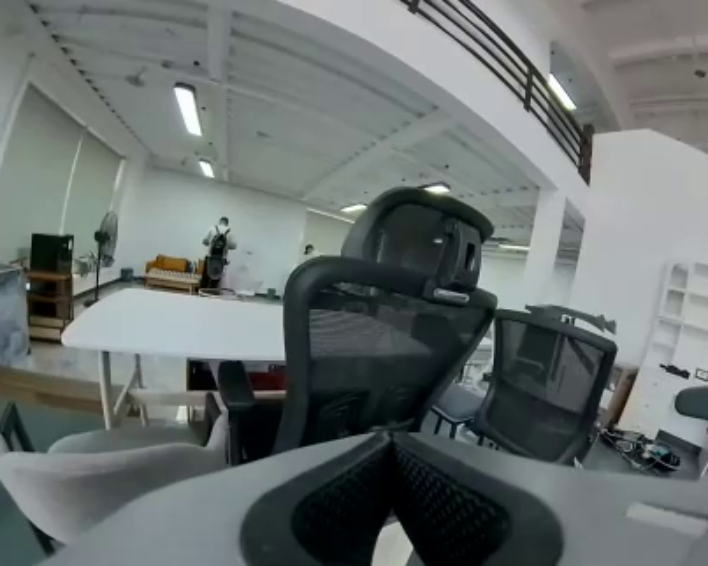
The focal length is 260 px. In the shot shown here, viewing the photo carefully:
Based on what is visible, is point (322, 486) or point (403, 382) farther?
point (403, 382)

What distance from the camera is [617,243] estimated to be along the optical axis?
2244 millimetres

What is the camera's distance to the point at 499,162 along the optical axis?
282.2 cm

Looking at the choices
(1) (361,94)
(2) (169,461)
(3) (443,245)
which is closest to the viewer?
(2) (169,461)

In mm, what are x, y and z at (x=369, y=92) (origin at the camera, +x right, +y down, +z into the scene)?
(108, -1783, 2226)

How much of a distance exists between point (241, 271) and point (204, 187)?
194.2 centimetres

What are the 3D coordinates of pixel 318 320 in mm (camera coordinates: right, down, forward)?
(-57, 60, 422)

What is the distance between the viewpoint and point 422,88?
1.662 meters

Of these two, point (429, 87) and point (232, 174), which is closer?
point (429, 87)

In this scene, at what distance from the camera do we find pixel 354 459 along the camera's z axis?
8.0 centimetres

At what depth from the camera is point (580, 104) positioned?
2830mm

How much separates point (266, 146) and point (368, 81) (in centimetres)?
233.8

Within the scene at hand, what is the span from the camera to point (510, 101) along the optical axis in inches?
73.21

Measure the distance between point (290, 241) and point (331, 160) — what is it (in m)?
2.406

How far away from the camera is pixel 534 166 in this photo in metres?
2.153

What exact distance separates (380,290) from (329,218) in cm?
563.7

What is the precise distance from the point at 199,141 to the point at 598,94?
615.6 centimetres

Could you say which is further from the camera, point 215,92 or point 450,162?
point 450,162

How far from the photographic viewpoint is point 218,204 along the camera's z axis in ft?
17.576

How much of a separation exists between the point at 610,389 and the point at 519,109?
2.790 m

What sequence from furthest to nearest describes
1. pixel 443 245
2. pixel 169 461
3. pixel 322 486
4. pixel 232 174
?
pixel 232 174 > pixel 443 245 > pixel 169 461 > pixel 322 486

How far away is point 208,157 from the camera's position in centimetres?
445.3

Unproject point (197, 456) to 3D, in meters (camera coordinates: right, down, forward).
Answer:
(-0.236, 0.246, 0.321)
